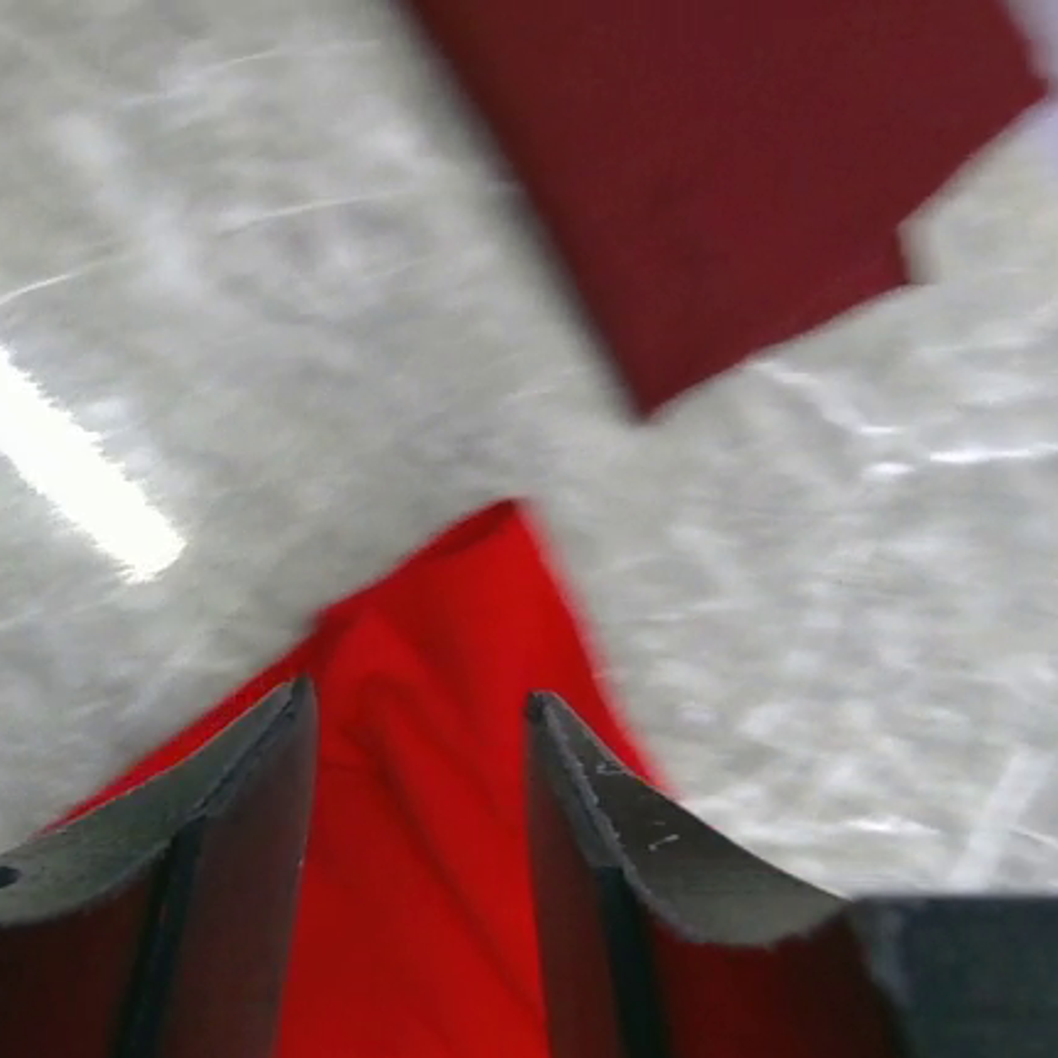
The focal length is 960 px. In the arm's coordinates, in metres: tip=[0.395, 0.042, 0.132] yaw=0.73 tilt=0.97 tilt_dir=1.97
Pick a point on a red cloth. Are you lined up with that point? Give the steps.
Red cloth: at (718, 158)
Where the gripper would land if it went straight down: (245, 663)
Offset right in the picture ~ 0.132 m
Offset up in the picture ~ 0.150 m
Picture right, in the arm's axes = (cos(yaw), sin(yaw)) = (cos(0.73), sin(0.73)) = (0.745, 0.667)
Picture up, in the arm's axes = (-sin(yaw), cos(yaw)) = (-0.667, 0.745)
Move = offset right * picture right + offset up * picture up = 0.132 * (0.745, 0.667) + 0.150 * (-0.667, 0.745) = (-0.002, 0.200) m
Goal = tip + move = (0.395, 0.042) + (-0.002, 0.200) = (0.393, 0.242) m
Distance to move = sqrt((-0.002)**2 + 0.200**2) = 0.200 m
Lined up (within 0.02 m)? 0.200 >= 0.02, so no
